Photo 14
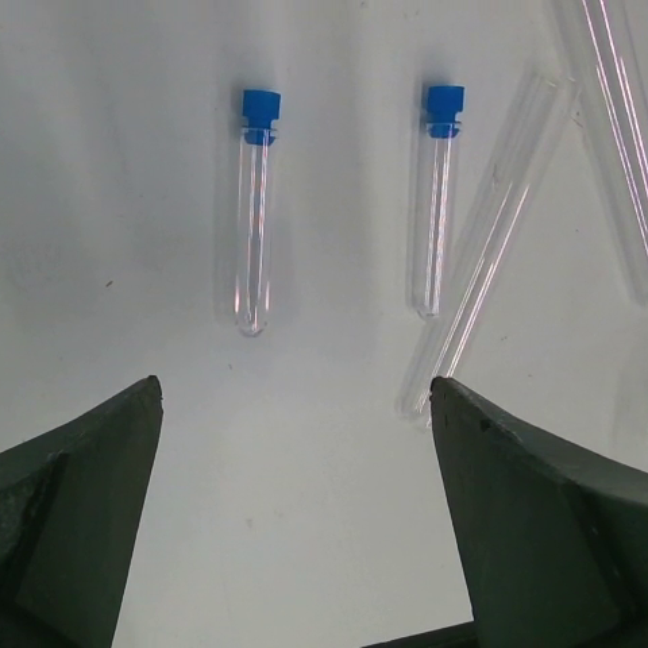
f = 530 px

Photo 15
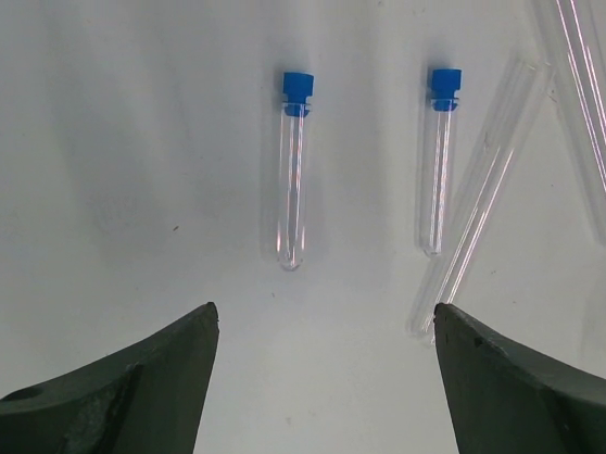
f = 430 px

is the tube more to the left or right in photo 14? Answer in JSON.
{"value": "right"}
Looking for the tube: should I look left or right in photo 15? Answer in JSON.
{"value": "right"}
